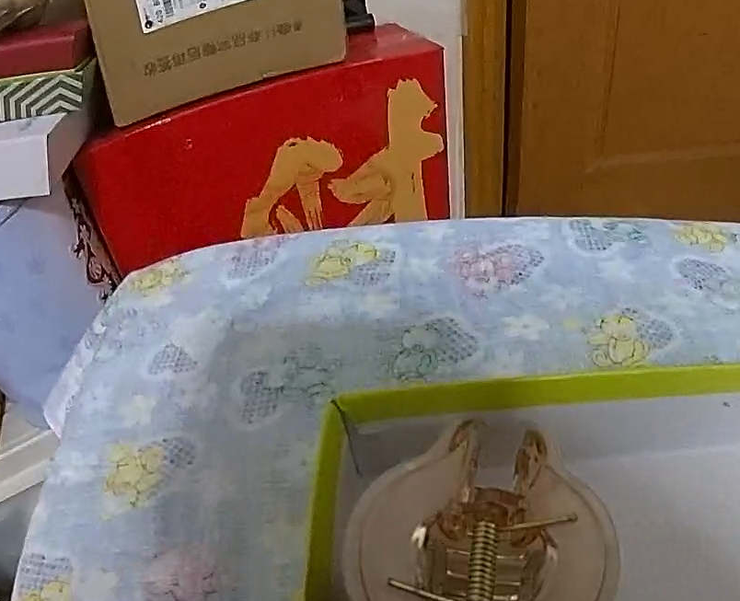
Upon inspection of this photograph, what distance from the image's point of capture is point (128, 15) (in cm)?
46.1

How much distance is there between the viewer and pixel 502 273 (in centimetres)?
21.9

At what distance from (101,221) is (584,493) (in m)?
0.583

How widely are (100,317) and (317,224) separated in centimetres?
41.8

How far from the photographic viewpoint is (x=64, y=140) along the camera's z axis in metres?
0.449

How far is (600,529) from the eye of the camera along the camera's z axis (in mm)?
84

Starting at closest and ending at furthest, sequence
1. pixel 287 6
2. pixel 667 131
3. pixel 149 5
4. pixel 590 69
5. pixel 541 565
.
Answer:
pixel 541 565
pixel 149 5
pixel 287 6
pixel 590 69
pixel 667 131

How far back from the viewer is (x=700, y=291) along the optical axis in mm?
199

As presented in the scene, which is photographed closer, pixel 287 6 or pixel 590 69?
pixel 287 6

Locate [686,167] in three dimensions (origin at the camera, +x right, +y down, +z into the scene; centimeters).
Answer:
(57.1, -27.9, 92.8)

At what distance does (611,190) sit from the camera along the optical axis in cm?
91.9

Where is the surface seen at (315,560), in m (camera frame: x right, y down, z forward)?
(-0.013, 0.053, 0.109)

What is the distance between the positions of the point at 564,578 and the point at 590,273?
156 mm

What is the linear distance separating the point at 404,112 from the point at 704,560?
22.41 inches

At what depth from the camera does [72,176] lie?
0.529 metres

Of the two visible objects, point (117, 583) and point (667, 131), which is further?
point (667, 131)

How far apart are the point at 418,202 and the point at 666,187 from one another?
1.832 ft

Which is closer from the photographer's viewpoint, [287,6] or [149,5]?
[149,5]

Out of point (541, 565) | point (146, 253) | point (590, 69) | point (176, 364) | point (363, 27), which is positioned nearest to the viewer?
point (541, 565)

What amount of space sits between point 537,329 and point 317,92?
0.448m

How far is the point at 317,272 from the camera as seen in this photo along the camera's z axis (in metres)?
0.235

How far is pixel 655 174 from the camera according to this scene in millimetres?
918

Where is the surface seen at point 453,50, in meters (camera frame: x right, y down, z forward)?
(0.100, -0.358, 0.740)
